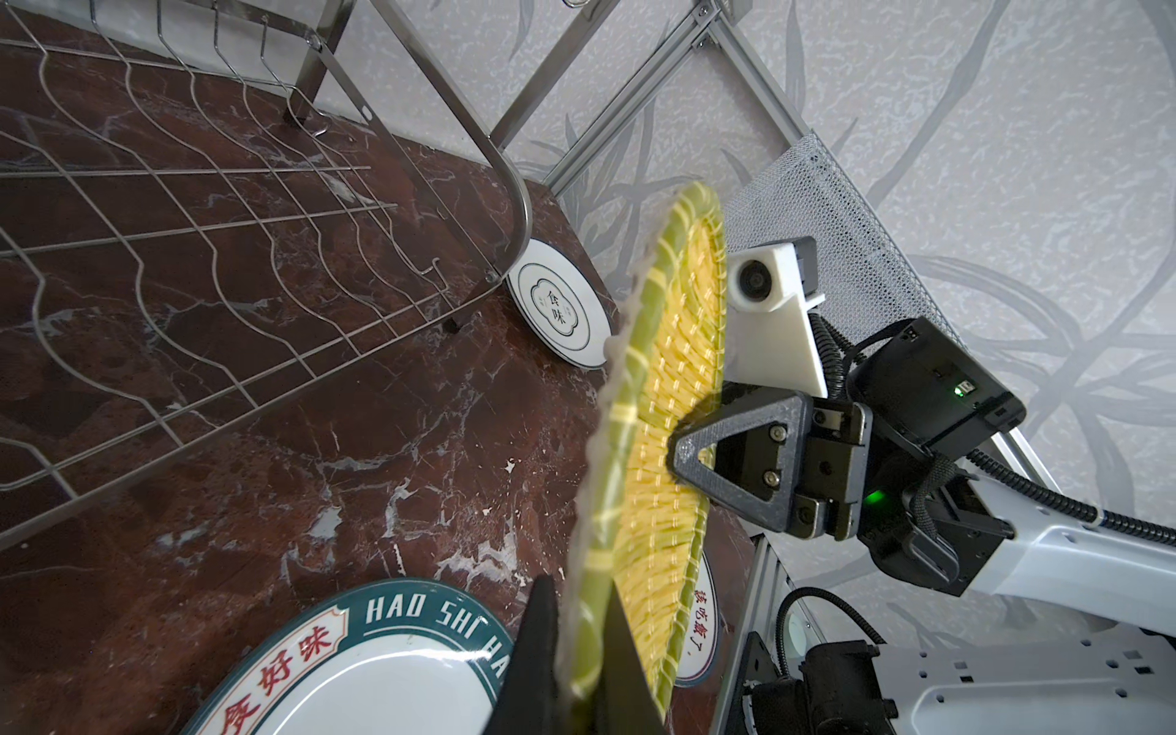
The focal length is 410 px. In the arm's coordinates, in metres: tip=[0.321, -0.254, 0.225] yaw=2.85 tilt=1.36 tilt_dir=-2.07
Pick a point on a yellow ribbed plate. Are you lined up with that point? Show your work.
Yellow ribbed plate: at (643, 516)
Going straight down, the gripper lands at: (271, 731)
Offset right in the image ≈ 0.049 m
Offset up in the image ≈ 0.044 m
Image right, in the arm's axes = (cos(yaw), sin(yaw)) = (cos(2.85), sin(2.85)) = (-0.958, 0.287)
Image up, in the arm's axes = (-sin(yaw), cos(yaw)) = (-0.287, -0.958)
Move = offset right × image right + offset up × image up = 0.049 × (-0.958, 0.287) + 0.044 × (-0.287, -0.958) = (-0.060, -0.028) m
Goal = tip + move = (0.321, -0.254) + (-0.060, -0.028) = (0.261, -0.282) m
Length of the move = √((-0.060)² + (-0.028)²) = 0.066 m
Lined up (within 0.02 m)? 0.066 ≥ 0.02, so no
